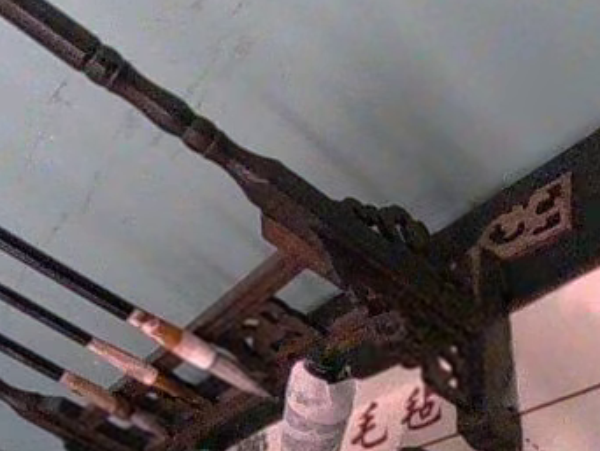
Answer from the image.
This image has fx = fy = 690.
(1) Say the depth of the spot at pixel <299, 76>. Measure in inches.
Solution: approximately 14.0 in
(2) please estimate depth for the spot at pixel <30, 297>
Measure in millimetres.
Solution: approximately 550 mm
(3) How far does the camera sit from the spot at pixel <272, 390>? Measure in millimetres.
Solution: approximately 332 mm
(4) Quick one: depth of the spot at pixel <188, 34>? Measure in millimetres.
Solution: approximately 349 mm
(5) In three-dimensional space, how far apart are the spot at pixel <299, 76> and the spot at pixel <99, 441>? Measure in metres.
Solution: approximately 0.246 m
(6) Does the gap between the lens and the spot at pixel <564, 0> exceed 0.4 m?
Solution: no
